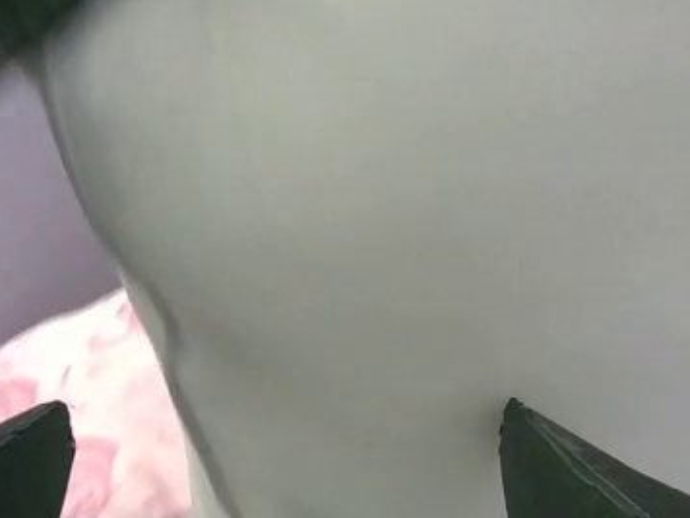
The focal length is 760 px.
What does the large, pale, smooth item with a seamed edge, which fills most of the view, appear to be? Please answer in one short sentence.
It appears to be a pillow.

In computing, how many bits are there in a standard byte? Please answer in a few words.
Eight bits

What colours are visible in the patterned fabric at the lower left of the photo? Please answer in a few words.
Pink and white

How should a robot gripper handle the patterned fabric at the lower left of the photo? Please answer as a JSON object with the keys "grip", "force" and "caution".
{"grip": "pinch a loose fold or edge", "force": "gentle", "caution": "lift slowly to avoid snagging or tearing the cloth"}

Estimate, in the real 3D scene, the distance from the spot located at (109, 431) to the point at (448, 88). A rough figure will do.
about 543 millimetres

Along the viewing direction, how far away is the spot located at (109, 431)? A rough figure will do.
about 620 millimetres

